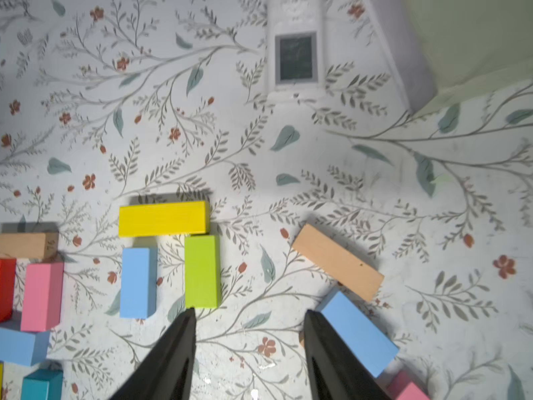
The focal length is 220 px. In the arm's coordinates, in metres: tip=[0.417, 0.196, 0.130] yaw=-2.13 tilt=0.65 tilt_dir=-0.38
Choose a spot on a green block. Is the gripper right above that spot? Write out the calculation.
Green block: pixel (203, 272)
Going straight down, the gripper lands at: (270, 278)
Offset right in the picture: about -0.060 m
Offset up in the picture: about 0.006 m
Picture right, in the arm's axes = (cos(yaw), sin(yaw)) = (cos(-2.13), sin(-2.13)) = (-0.531, -0.848)
Picture up, in the arm's axes = (-sin(yaw), cos(yaw)) = (0.848, -0.531)
Move = offset right * picture right + offset up * picture up = -0.060 * (-0.531, -0.848) + 0.006 * (0.848, -0.531) = (0.037, 0.048) m
Target = tip + move = (0.417, 0.196) + (0.037, 0.048) = (0.454, 0.244) m
Distance to move = sqrt(0.037^2 + 0.048^2) = 0.061 m
Lined up (within 0.02 m)? 0.061 >= 0.02, so no
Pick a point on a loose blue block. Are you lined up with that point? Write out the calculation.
Loose blue block: pixel (357, 333)
Going straight down, the gripper lands at: (270, 278)
Offset right in the picture: about 0.072 m
Offset up in the picture: about -0.038 m
Picture right, in the arm's axes = (cos(yaw), sin(yaw)) = (cos(-2.13), sin(-2.13)) = (-0.531, -0.848)
Picture up, in the arm's axes = (-sin(yaw), cos(yaw)) = (0.848, -0.531)
Move = offset right * picture right + offset up * picture up = 0.072 * (-0.531, -0.848) + (-0.038) * (0.848, -0.531) = (-0.070, -0.041) m
Target = tip + move = (0.417, 0.196) + (-0.070, -0.041) = (0.347, 0.155) m
Distance to move = sqrt((-0.070)^2 + (-0.041)^2) = 0.081 m
Lined up (within 0.02 m)? 0.081 >= 0.02, so no
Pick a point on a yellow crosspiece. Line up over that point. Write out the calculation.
Yellow crosspiece: pixel (163, 218)
Going straight down, the gripper lands at: (270, 278)
Offset right in the picture: about -0.103 m
Offset up in the picture: about 0.051 m
Picture right, in the arm's axes = (cos(yaw), sin(yaw)) = (cos(-2.13), sin(-2.13)) = (-0.531, -0.848)
Picture up, in the arm's axes = (-sin(yaw), cos(yaw)) = (0.848, -0.531)
Move = offset right * picture right + offset up * picture up = -0.103 * (-0.531, -0.848) + 0.051 * (0.848, -0.531) = (0.098, 0.060) m
Target = tip + move = (0.417, 0.196) + (0.098, 0.060) = (0.515, 0.256) m
Distance to move = sqrt(0.098^2 + 0.060^2) = 0.115 m
Already lined up (within 0.02 m)? 0.115 >= 0.02, so no
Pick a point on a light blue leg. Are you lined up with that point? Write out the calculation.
Light blue leg: pixel (136, 282)
Going straight down, the gripper lands at: (270, 278)
Offset right in the picture: about -0.125 m
Offset up in the picture: about -0.005 m
Picture right, in the arm's axes = (cos(yaw), sin(yaw)) = (cos(-2.13), sin(-2.13)) = (-0.531, -0.848)
Picture up, in the arm's axes = (-sin(yaw), cos(yaw)) = (0.848, -0.531)
Move = offset right * picture right + offset up * picture up = -0.125 * (-0.531, -0.848) + (-0.005) * (0.848, -0.531) = (0.062, 0.109) m
Target = tip + move = (0.417, 0.196) + (0.062, 0.109) = (0.479, 0.305) m
Distance to move = sqrt(0.062^2 + 0.109^2) = 0.125 m
Lined up (within 0.02 m)? 0.125 >= 0.02, so no
